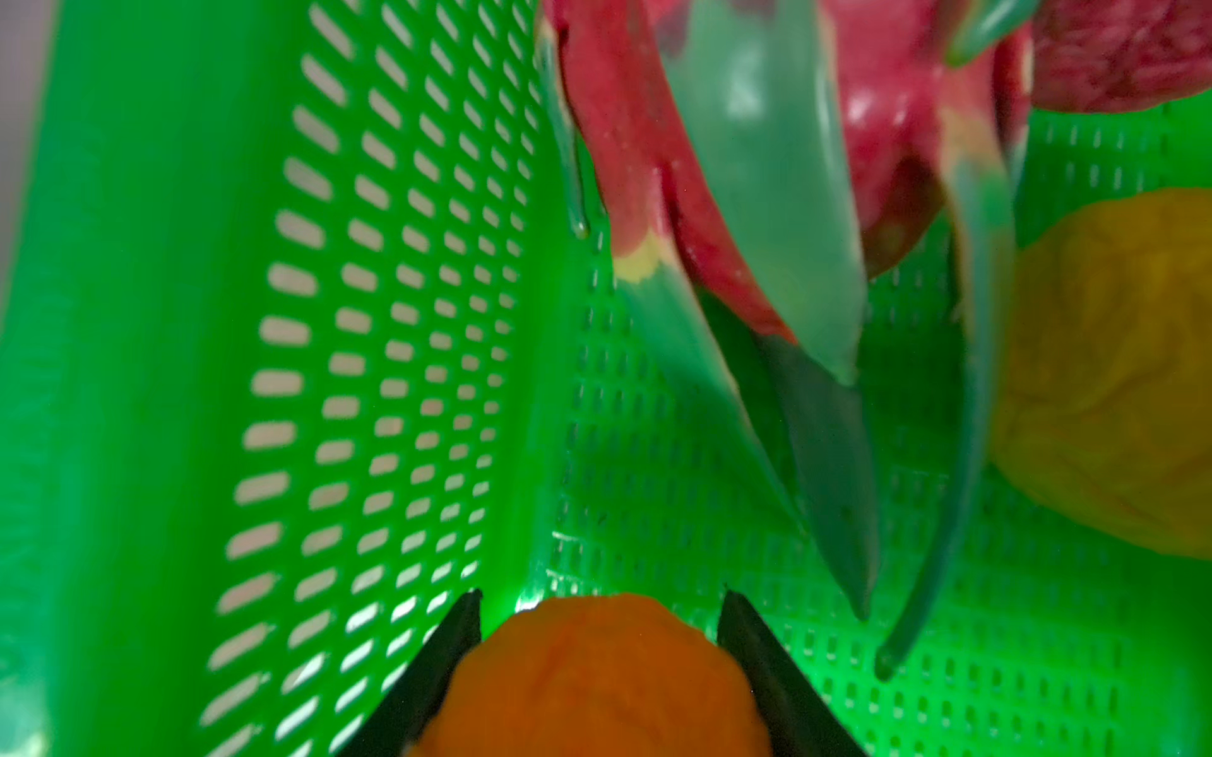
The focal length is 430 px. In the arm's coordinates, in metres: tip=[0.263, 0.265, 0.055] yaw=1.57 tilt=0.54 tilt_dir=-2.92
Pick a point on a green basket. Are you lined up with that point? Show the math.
Green basket: at (338, 411)
Spot straight below the gripper: (616, 550)
Offset right in the image ≈ -0.046 m
Offset up in the image ≈ 0.043 m
Image right, in the arm's axes = (cos(yaw), sin(yaw)) = (cos(1.57), sin(1.57)) = (0.001, 1.000)
Image up, in the arm's axes = (-sin(yaw), cos(yaw)) = (-1.000, 0.001)
Move = offset right × image right + offset up × image up = -0.046 × (0.001, 1.000) + 0.043 × (-1.000, 0.001) = (-0.043, -0.046) m
Goal = tip + move = (0.263, 0.265) + (-0.043, -0.046) = (0.220, 0.219) m
Length of the move = √((-0.043)² + (-0.046)²) = 0.063 m
Lined up (within 0.02 m)? 0.063 ≥ 0.02, so no
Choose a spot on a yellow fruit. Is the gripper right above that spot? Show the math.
Yellow fruit: at (1105, 408)
Spot straight below the gripper: (616, 550)
Offset right in the image ≈ 0.093 m
Offset up in the image ≈ 0.042 m
Image right, in the arm's axes = (cos(yaw), sin(yaw)) = (cos(1.57), sin(1.57)) = (0.001, 1.000)
Image up, in the arm's axes = (-sin(yaw), cos(yaw)) = (-1.000, 0.001)
Move = offset right × image right + offset up × image up = 0.093 × (0.001, 1.000) + 0.042 × (-1.000, 0.001) = (-0.042, 0.093) m
Goal = tip + move = (0.263, 0.265) + (-0.042, 0.093) = (0.221, 0.358) m
Length of the move = √((-0.042)² + 0.093²) = 0.102 m
Lined up (within 0.02 m)? 0.102 ≥ 0.02, so no
